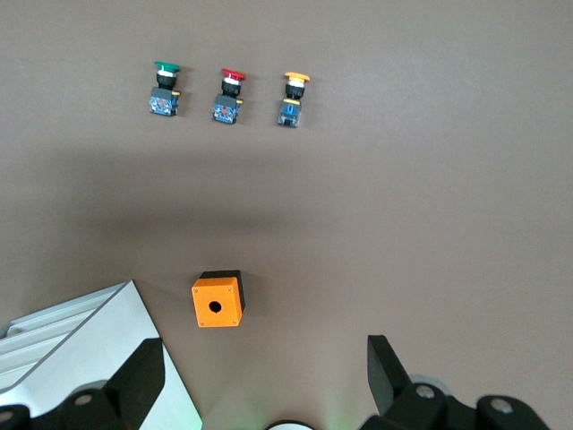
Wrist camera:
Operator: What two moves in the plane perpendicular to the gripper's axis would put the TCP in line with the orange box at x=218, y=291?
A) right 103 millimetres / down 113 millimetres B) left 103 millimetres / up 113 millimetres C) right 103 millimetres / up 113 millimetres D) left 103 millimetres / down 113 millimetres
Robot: D) left 103 millimetres / down 113 millimetres
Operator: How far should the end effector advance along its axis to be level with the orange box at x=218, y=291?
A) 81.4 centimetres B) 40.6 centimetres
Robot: B) 40.6 centimetres
